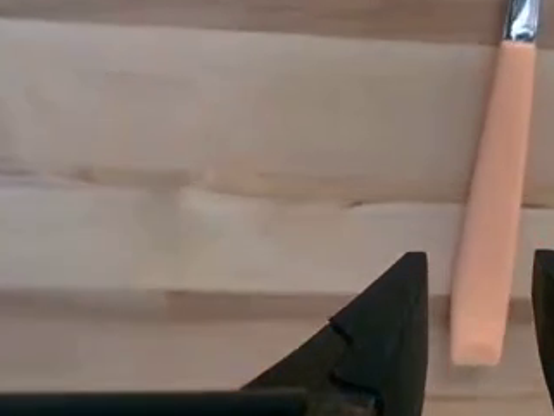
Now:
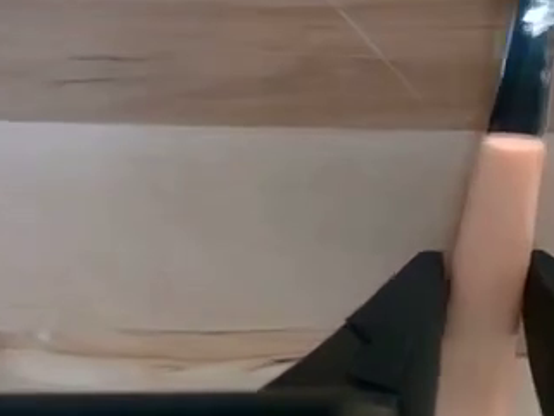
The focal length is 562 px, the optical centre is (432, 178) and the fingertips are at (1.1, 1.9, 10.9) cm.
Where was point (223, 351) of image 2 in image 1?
[323, 194]
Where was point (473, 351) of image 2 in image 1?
[492, 215]
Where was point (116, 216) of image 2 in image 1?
[270, 96]
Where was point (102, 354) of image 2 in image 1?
[245, 194]
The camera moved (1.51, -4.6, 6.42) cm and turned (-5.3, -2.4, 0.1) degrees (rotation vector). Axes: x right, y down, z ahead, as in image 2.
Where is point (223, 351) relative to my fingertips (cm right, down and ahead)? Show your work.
Match in image 1: (323, 194)
Lens distortion: small
Corrected for the turn = (323, 194) rotated by (5.3, 2.4, -0.1) degrees = (347, 142)
Parallax in y = 142 − 351 = -209 px
Pixels from centre = 142 − 178 = -36 px
Depth = (focal length × move down − pixels from centre × move ahead) ÷ parallax = (562 × (-4.6) − (-36) × 6.42) ÷ (-209) = (-2585.2 − (-231.12)) ÷ (-209) = -2354.08 ÷ (-209) = 11.3 cm
Right of the camera = (x − centre x) × depth ÷ focal length = (223 − 432) × 11.3 ÷ 562 = -4.2 cm
Down from the camera = (y − centre y) × depth ÷ focal length = (351 − 178) × 11.3 ÷ 562 = 3.5 cm
Offset = (right, down, depth) − fingertips = (-4.2, 3.5, 11.3) − (1.1, 1.9, 10.9) = (-5.3, 1.6, 0.4) cm
Between the fingers? no
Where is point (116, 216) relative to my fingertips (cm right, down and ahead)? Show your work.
Match in image 1: (270, 96)
Lens distortion: small
Corrected for the turn = (270, 96) rotated by (5.3, 2.4, -0.1) degrees = (292, 44)
Parallax in x = 292 − 116 = 176 px
Pixels from centre = 292 − 432 = -140 px
Depth = (focal length × move right − pixels from centre × move ahead) ÷ parallax = (562 × 1.51 − (-140) × 6.42) ÷ 176 = (848.62 − (-898.8)) ÷ 176 = 1747.42 ÷ 176 = 9.9 cm
Right of the camera = (x − centre x) × depth ÷ focal length = (116 − 432) × 9.9 ÷ 562 = -5.6 cm
Down from the camera = (y − centre y) × depth ÷ focal length = (216 − 178) × 9.9 ÷ 562 = 0.7 cm
Offset = (right, down, depth) − fingertips = (-5.6, 0.7, 9.9) − (1.1, 1.9, 10.9) = (-6.7, -1.2, -1.0) cm
Between the fingers? no
